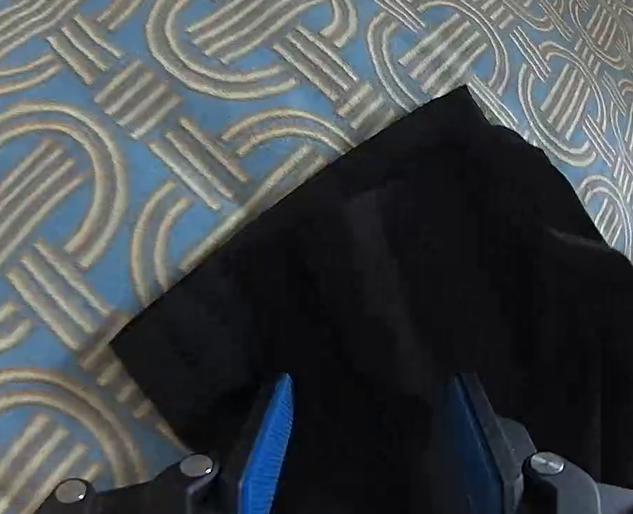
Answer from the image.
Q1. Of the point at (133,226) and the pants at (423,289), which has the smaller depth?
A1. the point at (133,226)

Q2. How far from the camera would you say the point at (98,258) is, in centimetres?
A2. 9.7 cm

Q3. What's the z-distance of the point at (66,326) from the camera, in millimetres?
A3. 91 mm

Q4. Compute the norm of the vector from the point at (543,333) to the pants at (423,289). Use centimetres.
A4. 5.5 cm

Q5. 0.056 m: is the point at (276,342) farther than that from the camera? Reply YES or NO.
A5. YES

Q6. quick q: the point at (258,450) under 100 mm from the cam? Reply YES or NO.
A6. YES

